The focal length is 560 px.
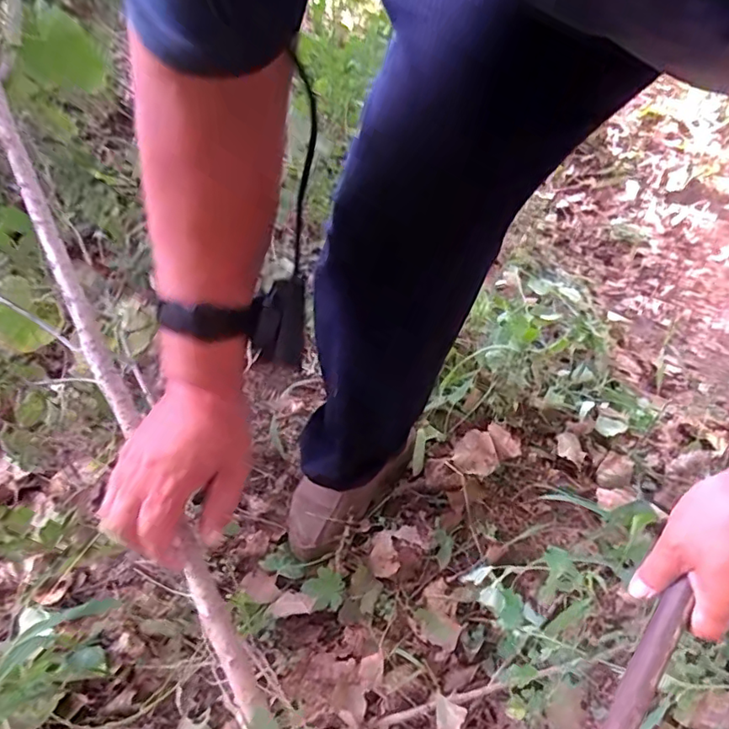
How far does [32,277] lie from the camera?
2.179ft

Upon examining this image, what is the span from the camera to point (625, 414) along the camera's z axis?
84.0 centimetres

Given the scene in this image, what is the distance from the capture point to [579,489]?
787mm

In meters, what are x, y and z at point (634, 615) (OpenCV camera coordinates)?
(0.341, 0.317, 0.636)

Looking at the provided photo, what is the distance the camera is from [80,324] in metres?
0.48

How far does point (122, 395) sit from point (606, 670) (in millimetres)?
591

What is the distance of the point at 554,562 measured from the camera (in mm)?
697

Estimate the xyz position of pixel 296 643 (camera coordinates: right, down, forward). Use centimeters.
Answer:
(-7.8, 33.5, 63.0)

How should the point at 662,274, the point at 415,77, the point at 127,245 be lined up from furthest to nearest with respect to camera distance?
the point at 662,274 → the point at 127,245 → the point at 415,77

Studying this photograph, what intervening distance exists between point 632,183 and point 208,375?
191.6 cm

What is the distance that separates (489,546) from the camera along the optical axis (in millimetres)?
691

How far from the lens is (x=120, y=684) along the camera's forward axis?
23.21 inches

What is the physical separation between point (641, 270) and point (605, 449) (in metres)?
1.09

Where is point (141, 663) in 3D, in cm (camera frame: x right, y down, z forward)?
(-24.9, 34.3, 61.0)

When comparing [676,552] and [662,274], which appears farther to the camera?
[662,274]

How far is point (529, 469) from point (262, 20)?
25.79 inches

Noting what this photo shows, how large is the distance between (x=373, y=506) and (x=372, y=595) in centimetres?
13.3

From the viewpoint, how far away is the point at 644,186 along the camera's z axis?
1.93 metres

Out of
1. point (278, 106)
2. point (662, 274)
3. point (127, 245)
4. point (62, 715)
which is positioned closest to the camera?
point (278, 106)

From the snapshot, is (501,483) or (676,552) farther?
(501,483)

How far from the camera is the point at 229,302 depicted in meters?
0.43

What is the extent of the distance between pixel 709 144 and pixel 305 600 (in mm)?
2220

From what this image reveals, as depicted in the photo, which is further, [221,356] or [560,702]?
[560,702]
